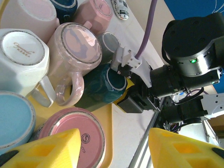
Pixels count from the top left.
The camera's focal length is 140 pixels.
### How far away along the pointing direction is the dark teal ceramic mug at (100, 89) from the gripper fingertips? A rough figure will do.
15 centimetres.

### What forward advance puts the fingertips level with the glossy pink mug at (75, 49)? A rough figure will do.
14 centimetres.

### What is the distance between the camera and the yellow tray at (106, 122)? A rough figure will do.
34 centimetres.

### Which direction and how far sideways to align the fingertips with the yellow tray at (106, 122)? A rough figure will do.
Left by 2 centimetres.

